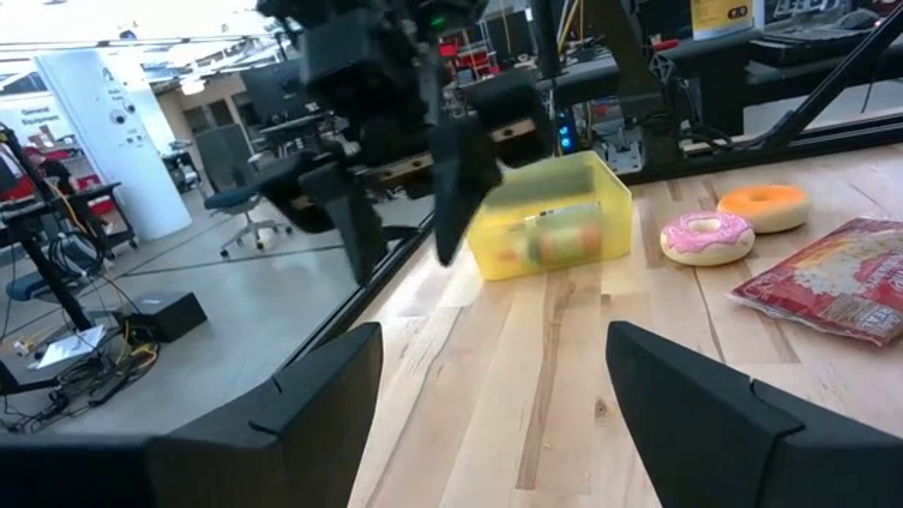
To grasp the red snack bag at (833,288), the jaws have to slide right.
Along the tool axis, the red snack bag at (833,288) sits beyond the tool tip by 8 inches.
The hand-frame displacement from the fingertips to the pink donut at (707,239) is 9 inches to the right, 3 inches down and 12 inches forward.
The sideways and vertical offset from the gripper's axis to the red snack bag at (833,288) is 10 inches to the right and 3 inches down.
